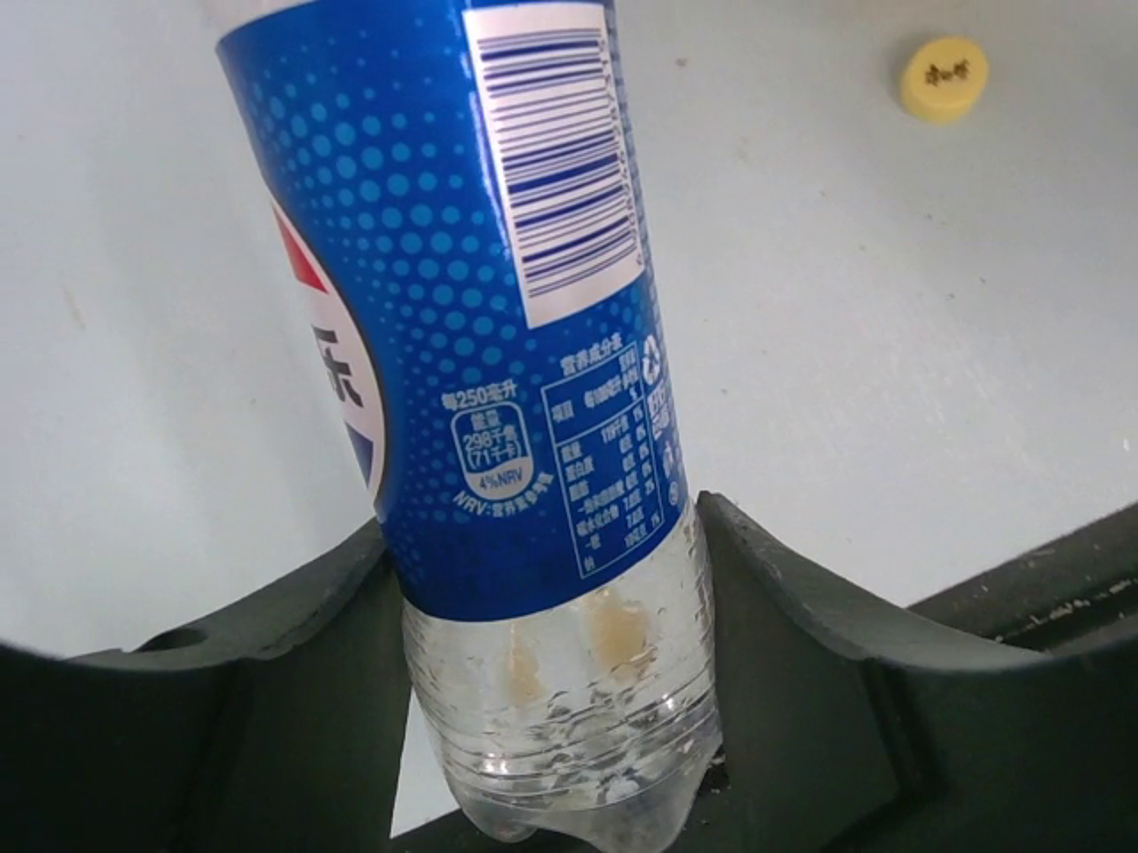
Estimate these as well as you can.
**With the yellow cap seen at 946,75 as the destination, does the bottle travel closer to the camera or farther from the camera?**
farther

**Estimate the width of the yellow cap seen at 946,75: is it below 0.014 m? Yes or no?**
no

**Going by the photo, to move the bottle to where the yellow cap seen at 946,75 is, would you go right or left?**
right

